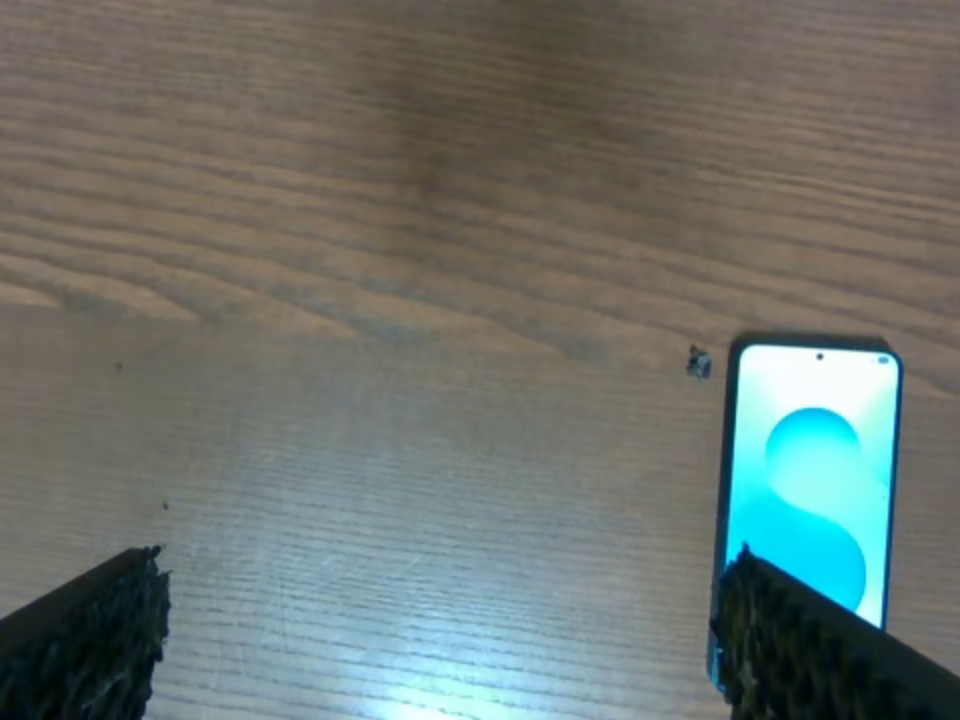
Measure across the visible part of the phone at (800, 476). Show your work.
Real span ≈ 7.7 cm
Opposite edges: (720, 471), (895, 484)
Span in pixels = √((895 - 720)² + (484 - 471)²) = 175 px
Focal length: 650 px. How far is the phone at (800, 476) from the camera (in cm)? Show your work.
Depth = focal length × real span / span in pixels = 650 × 7.7 / 175 = 28.6 cm
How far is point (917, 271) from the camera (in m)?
0.29
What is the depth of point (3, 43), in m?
0.28
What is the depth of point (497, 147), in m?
0.29
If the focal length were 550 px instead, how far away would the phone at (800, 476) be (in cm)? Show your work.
Depth = focal length × real span / span in pixels = 550 × 7.7 / 175 = 24.2 cm
